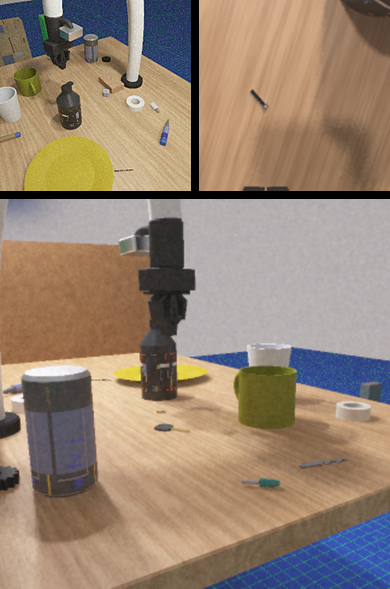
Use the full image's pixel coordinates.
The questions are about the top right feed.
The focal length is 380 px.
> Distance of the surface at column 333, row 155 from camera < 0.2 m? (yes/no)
no
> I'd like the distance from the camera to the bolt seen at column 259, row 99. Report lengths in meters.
0.254 m
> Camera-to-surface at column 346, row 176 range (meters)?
0.271 m
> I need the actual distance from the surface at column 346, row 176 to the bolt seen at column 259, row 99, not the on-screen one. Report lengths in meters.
0.081 m
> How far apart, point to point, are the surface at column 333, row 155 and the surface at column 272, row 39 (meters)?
0.090 m
